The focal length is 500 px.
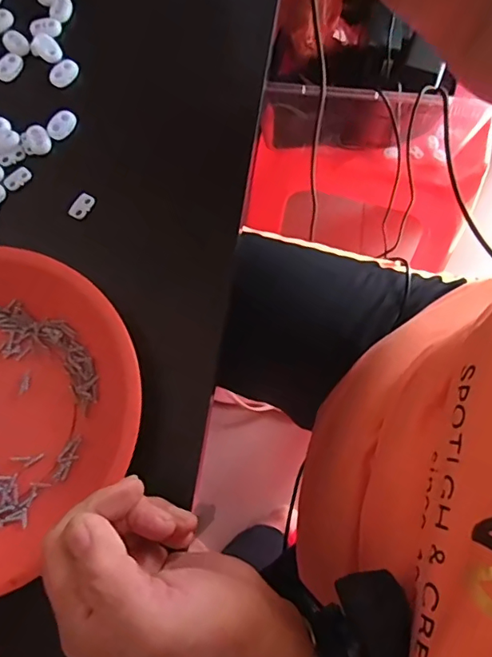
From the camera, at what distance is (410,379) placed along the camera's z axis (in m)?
0.325

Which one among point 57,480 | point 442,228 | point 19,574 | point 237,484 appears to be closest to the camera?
point 19,574

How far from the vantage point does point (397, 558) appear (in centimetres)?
26.1

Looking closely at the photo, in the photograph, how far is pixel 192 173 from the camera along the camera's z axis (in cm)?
61.2

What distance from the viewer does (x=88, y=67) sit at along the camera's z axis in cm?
53.6

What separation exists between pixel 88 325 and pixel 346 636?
218mm

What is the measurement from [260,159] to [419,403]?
483 mm

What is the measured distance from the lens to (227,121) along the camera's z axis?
57.6cm

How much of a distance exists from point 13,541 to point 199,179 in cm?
45.2

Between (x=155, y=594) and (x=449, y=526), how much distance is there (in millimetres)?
131

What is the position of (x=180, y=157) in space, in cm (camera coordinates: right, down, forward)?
(-7.7, -20.4, 60.2)

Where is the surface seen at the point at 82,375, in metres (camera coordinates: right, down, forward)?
(-0.099, 0.029, 0.311)

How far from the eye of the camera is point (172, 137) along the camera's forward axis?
0.589 metres

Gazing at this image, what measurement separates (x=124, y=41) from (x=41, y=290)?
339mm

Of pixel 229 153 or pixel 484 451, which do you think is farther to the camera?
pixel 229 153

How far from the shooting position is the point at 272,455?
3.250ft

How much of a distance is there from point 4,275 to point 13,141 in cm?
10.7

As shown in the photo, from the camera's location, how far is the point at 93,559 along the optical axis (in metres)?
0.203

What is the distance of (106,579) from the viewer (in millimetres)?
198

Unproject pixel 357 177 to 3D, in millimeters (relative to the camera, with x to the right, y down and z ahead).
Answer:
(154, -208, 687)

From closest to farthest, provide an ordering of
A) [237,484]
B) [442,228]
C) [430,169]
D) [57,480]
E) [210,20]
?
1. [57,480]
2. [210,20]
3. [430,169]
4. [442,228]
5. [237,484]

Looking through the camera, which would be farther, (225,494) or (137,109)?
(225,494)

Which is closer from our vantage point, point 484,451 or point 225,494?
point 484,451
